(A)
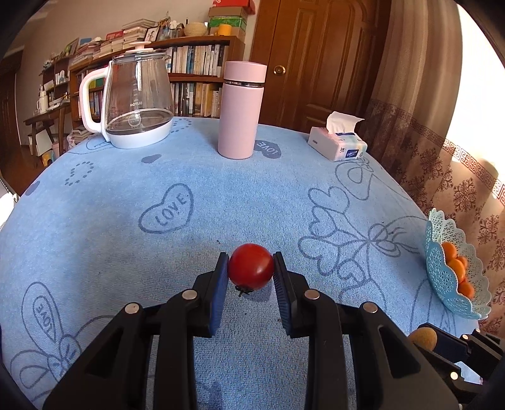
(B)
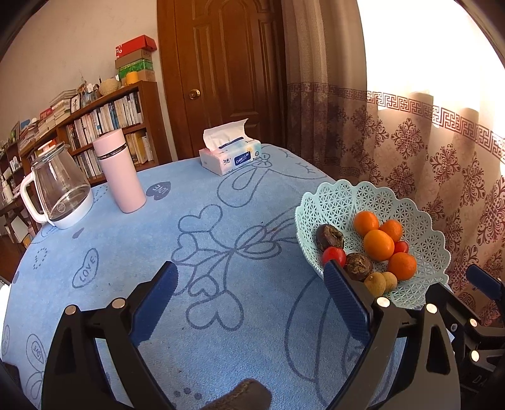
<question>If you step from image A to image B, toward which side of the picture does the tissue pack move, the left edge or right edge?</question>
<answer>left edge</answer>
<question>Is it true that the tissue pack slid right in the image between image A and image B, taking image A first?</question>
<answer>no</answer>
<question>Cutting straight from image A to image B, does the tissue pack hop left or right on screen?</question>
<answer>left</answer>
